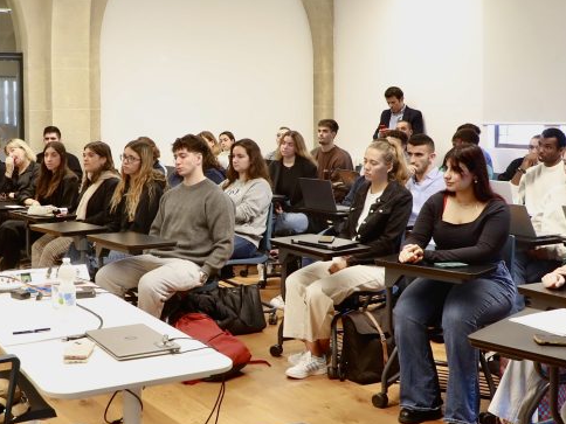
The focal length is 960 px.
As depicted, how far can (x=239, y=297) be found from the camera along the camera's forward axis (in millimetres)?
6111

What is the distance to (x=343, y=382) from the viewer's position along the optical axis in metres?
5.24

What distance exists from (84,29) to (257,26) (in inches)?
101

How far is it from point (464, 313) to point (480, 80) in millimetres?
7077

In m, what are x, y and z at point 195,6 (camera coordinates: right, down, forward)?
(-1.09, -2.56, 11.97)

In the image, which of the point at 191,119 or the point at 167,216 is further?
the point at 191,119

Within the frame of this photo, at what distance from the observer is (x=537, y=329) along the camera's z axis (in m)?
3.55

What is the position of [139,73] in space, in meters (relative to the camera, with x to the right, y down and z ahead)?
(-1.74, -1.69, 11.57)

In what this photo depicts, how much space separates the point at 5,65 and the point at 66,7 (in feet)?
3.18

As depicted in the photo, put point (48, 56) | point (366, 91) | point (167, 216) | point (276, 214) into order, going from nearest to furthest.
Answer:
point (167, 216)
point (276, 214)
point (48, 56)
point (366, 91)

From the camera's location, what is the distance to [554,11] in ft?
33.8

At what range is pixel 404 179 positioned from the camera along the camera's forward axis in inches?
221

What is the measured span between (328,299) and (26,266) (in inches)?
167

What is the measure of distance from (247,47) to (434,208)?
791 cm

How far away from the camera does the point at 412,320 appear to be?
4.61 metres

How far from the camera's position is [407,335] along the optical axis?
4629mm

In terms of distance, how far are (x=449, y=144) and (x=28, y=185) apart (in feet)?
17.3

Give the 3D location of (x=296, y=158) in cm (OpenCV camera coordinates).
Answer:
(11, -46, 825)

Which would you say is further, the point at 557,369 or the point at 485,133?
the point at 485,133

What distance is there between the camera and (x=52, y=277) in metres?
4.01

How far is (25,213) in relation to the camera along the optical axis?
7.14 metres

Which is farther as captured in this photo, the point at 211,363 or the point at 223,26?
the point at 223,26

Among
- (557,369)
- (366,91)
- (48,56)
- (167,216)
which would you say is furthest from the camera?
(366,91)
